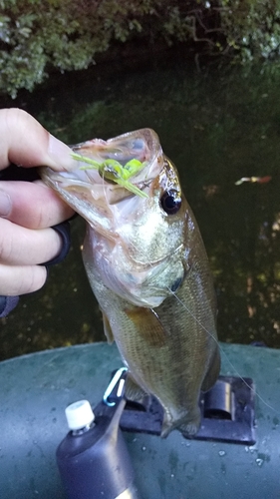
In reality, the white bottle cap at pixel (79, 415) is 30 mm wide.
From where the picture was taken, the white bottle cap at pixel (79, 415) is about 764 mm away.
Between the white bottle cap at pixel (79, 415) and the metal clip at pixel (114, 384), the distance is 99 mm.
